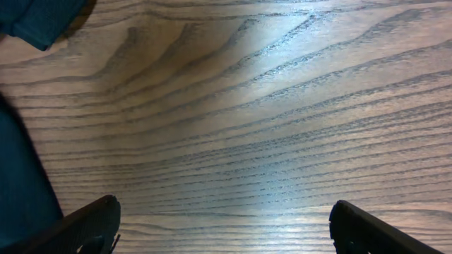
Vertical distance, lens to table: 0.130m
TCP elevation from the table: 0.052m
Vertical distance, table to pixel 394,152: 0.000m
